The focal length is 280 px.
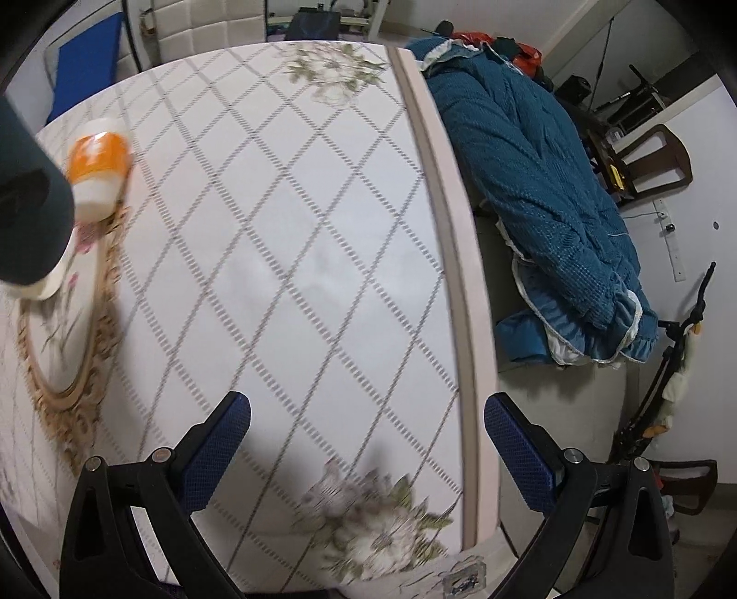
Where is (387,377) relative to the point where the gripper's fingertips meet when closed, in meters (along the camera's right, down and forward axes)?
(0.016, 0.016, 0.101)

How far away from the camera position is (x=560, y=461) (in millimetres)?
61

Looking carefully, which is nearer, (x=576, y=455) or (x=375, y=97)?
(x=576, y=455)

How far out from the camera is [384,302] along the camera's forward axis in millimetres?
239

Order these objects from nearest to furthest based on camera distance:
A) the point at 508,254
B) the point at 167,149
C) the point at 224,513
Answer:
the point at 224,513 → the point at 167,149 → the point at 508,254

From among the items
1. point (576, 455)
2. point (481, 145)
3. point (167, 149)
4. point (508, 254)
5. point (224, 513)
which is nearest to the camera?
point (576, 455)

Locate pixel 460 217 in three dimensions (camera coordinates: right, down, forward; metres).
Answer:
(0.096, -0.098, 0.267)

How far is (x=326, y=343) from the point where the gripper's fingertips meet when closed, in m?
0.101

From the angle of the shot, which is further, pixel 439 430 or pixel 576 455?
pixel 439 430

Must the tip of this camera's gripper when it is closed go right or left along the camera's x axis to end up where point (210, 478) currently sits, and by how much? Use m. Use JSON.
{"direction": "left", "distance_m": 0.052}

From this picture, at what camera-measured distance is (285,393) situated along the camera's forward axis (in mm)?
211

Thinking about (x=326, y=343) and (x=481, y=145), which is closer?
(x=326, y=343)

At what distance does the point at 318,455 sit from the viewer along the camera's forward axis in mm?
209

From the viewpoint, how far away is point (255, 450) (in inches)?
7.81

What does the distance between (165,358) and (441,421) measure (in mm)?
245

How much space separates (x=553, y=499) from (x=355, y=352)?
0.186m

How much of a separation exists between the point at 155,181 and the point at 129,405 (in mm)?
216

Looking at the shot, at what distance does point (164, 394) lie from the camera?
0.187 m

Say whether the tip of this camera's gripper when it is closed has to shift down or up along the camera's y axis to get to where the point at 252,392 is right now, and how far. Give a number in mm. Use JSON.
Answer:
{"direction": "down", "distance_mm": 25}

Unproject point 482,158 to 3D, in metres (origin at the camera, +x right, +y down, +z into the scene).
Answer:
(0.407, -0.543, 0.835)

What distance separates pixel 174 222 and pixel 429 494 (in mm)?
343

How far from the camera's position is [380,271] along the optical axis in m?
0.241

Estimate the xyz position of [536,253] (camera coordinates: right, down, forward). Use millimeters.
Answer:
(521, -183, 745)

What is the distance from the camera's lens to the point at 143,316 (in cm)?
19.1

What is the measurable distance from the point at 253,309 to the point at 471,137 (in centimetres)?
102.5

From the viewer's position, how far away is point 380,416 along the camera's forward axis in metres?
0.224

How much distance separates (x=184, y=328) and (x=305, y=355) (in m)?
0.104
